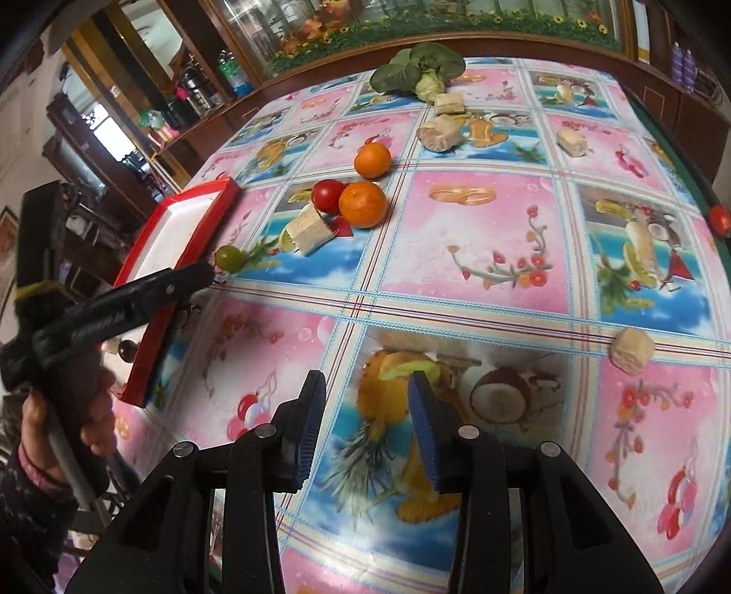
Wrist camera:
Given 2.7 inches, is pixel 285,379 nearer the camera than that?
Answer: no
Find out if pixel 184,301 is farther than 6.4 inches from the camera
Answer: yes
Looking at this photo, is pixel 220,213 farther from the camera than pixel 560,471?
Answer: yes
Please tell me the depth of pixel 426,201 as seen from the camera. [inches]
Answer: approx. 8.1 inches
